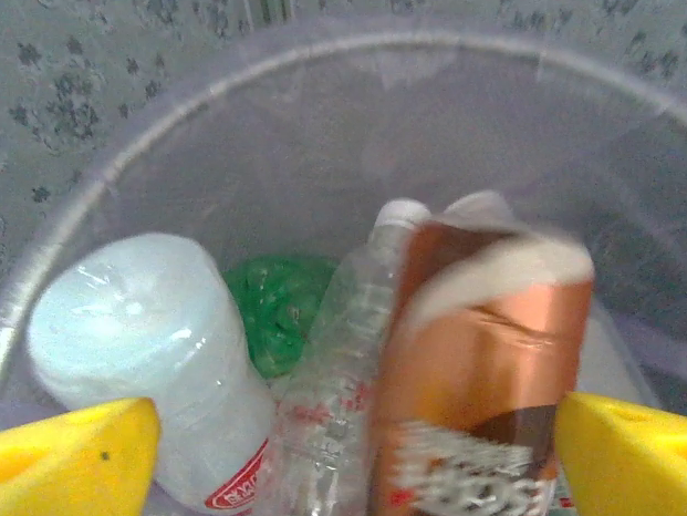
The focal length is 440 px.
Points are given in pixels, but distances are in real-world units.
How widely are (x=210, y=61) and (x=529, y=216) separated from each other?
0.17 meters

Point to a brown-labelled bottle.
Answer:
[487,368]

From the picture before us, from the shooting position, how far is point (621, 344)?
177 mm

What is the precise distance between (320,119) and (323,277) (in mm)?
77

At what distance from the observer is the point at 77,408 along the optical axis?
0.382ft

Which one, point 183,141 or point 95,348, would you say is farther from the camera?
point 183,141

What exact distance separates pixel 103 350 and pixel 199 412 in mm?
33

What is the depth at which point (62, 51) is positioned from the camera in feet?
0.87

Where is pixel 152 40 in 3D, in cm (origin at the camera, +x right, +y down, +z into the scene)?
(-14.8, -16.8, 33.4)

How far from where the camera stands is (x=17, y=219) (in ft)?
0.91

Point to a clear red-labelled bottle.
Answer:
(330, 416)

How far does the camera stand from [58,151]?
0.29 metres

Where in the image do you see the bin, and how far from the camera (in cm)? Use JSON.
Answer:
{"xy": [211, 95], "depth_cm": 15.6}

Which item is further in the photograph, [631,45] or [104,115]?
[631,45]

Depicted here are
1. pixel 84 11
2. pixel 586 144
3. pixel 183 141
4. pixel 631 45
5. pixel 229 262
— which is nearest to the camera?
pixel 183 141

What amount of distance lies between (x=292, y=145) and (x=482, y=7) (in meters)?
0.31

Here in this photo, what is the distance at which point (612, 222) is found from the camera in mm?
189

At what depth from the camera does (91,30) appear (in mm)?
278

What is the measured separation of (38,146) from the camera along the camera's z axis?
272mm

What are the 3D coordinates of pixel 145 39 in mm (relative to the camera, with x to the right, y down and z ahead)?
(-150, -165, 325)
